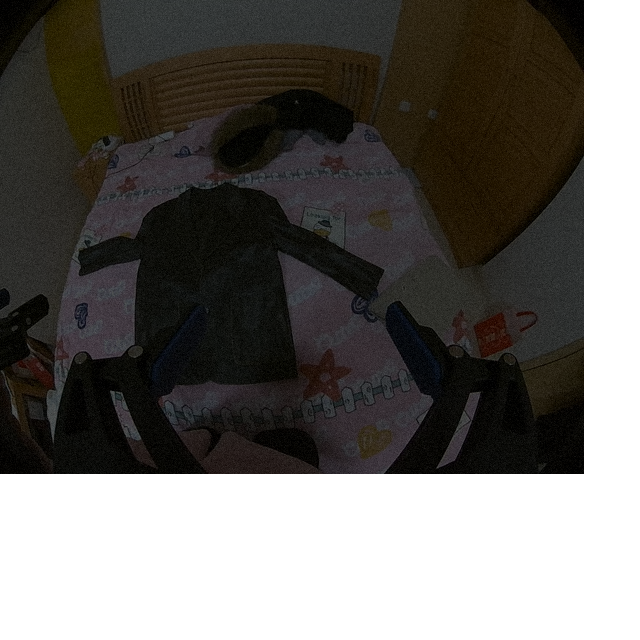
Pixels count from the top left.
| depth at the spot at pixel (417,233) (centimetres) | 86 |
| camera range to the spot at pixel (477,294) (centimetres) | 124 |
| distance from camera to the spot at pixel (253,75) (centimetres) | 103 |
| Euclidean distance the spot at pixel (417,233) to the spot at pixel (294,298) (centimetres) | 59 |
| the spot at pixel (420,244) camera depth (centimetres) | 84 |
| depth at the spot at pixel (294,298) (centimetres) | 70 |
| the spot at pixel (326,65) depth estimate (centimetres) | 101 |
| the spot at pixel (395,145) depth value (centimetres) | 154 |
